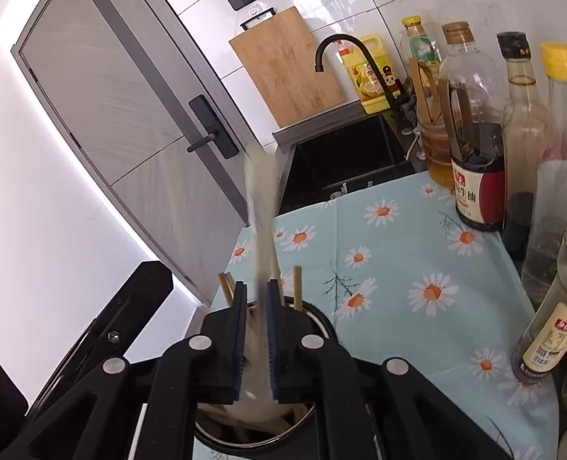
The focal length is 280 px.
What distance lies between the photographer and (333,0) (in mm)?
624

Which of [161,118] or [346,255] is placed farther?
[161,118]

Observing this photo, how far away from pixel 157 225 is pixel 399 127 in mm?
1265

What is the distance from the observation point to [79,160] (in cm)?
115.1

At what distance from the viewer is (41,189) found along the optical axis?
3.185ft

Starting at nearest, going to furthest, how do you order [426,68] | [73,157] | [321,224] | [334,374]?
[334,374] → [426,68] → [321,224] → [73,157]

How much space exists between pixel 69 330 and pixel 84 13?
1481 millimetres

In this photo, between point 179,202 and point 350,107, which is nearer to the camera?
point 350,107

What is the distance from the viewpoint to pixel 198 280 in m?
1.649

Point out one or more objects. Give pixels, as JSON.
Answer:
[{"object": "cup", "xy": [303, 417]}]

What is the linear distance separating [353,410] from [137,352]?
1642mm

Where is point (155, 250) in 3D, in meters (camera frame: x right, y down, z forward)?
(-0.753, 0.126, 1.515)

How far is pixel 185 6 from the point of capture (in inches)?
26.35

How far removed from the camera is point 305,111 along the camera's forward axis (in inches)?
34.31

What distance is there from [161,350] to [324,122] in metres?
1.522

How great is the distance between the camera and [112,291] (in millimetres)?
1263

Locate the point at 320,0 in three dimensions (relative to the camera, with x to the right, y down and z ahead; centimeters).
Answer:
(13.9, -70.5, 63.1)

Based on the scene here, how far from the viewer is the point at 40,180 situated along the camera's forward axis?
96.7 centimetres
